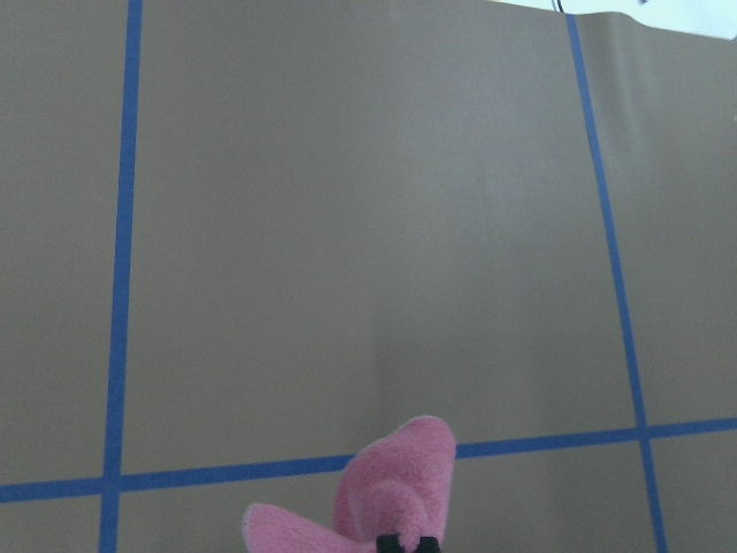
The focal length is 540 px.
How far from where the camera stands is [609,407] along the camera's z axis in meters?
0.472

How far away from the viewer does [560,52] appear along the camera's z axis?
55.9 centimetres

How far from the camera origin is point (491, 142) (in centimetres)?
50.5

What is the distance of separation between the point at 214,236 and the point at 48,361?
13.8 cm

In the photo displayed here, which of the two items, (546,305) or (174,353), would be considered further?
(546,305)

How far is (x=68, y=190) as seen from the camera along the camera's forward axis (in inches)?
14.99

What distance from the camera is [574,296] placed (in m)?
0.490

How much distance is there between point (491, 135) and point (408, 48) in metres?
0.112

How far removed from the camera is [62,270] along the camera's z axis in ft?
1.202

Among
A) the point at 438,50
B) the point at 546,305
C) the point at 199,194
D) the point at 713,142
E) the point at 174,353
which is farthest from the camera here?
the point at 713,142

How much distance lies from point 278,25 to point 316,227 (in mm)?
187

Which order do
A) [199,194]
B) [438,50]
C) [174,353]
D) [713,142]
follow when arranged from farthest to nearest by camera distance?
[713,142]
[438,50]
[199,194]
[174,353]

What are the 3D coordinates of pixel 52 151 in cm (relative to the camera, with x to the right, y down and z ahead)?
(-22.8, -9.2, 38.4)

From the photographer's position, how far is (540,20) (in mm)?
564

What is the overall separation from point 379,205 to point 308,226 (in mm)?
66

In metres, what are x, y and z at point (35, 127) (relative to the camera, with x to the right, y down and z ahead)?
(-0.241, -0.110, 0.384)

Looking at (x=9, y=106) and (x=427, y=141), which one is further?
(x=427, y=141)

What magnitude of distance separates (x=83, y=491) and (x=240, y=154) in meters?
0.262

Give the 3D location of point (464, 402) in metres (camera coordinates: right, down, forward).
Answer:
(0.077, 0.099, 0.432)

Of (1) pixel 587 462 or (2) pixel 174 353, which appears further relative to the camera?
(1) pixel 587 462

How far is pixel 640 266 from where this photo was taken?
52.2 cm

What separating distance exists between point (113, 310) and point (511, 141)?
0.377m

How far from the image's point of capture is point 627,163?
0.551 m
